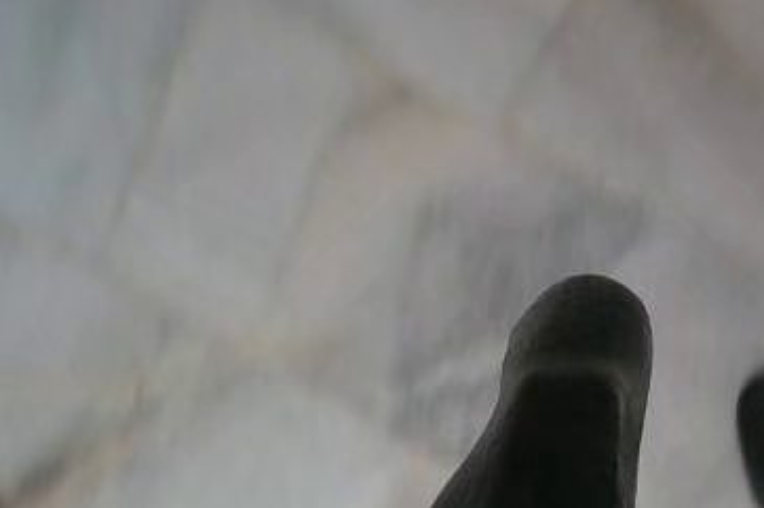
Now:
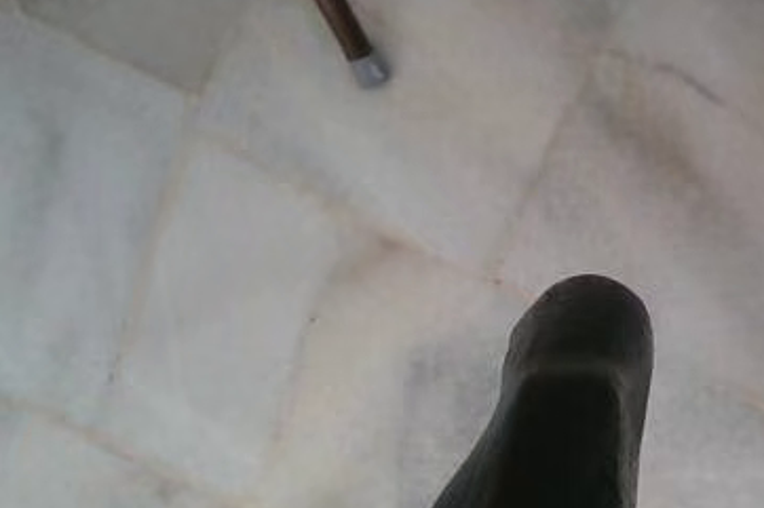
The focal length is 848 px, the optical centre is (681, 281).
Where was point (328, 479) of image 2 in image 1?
[328, 323]
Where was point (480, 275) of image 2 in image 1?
[494, 126]
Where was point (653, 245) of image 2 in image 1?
[668, 106]
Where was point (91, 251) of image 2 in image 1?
[106, 84]
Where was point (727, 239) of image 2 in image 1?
[742, 103]
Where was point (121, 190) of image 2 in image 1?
[140, 24]
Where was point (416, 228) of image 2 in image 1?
[433, 77]
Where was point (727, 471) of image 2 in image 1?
[727, 334]
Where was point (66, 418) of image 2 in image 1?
[70, 249]
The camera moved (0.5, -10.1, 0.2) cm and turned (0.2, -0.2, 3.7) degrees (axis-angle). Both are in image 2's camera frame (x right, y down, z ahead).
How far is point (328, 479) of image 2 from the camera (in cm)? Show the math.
In image 1: (328, 323)
Lens distortion: small
Corrected for the turn = (328, 323) rotated by (-0.2, 0.2, -3.7) degrees = (335, 348)
Parallax in y = 348 − 479 = -131 px
Pixels from centre = 348 − 281 = 67 px
Depth = (focal length × move down − pixels from centre × move ahead) / parallax = (848 × (-10.1) − 67 × 0.2) / (-131) = (-8564.8 − 13.4) / (-131) = -8578.2 / (-131) = 65.5 cm
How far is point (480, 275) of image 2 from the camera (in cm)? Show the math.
In image 1: (494, 126)
Lens distortion: small
Corrected for the turn = (494, 126) rotated by (-0.2, 0.2, -3.7) degrees = (488, 141)
Parallax in y = 141 − 275 = -134 px
Pixels from centre = 141 − 281 = -140 px
Depth = (focal length × move down − pixels from centre × move ahead) / parallax = (848 × (-10.1) − (-140) × 0.2) / (-134) = (-8564.8 − (-28)) / (-134) = -8536.8 / (-134) = 63.7 cm
